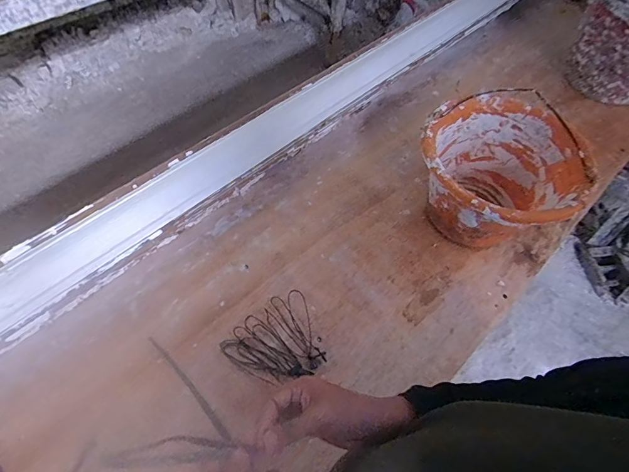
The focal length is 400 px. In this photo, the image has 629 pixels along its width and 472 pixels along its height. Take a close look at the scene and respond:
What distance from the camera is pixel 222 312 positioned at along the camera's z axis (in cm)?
60.1

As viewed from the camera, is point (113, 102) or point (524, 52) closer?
point (524, 52)

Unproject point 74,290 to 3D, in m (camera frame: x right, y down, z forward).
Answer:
(-0.337, 0.076, 0.558)

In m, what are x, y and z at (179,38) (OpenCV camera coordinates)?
(-0.796, -1.166, 2.351)

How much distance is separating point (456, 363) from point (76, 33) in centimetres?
245.8

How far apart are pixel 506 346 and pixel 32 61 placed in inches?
99.61

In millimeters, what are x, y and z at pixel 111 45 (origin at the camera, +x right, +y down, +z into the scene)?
(-1108, -1040, 2172)

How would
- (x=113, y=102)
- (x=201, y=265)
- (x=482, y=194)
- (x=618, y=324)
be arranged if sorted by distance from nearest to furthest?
(x=201, y=265)
(x=482, y=194)
(x=618, y=324)
(x=113, y=102)

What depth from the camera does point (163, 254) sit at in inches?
25.39

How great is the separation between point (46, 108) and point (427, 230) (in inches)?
81.19

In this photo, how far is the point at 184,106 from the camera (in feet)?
7.006

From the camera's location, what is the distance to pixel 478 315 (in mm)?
627

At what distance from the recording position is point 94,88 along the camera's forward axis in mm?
2061

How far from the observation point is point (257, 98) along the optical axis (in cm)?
227.1

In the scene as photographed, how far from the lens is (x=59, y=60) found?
205.3 cm

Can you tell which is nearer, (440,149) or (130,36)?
(440,149)

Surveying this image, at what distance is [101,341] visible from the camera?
563mm

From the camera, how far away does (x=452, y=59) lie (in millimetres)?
955

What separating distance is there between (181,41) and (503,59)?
1977 mm

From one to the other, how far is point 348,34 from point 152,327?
2.368 metres

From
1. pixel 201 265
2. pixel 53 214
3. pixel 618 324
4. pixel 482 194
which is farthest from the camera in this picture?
pixel 53 214

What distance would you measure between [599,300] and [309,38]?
2.092 meters
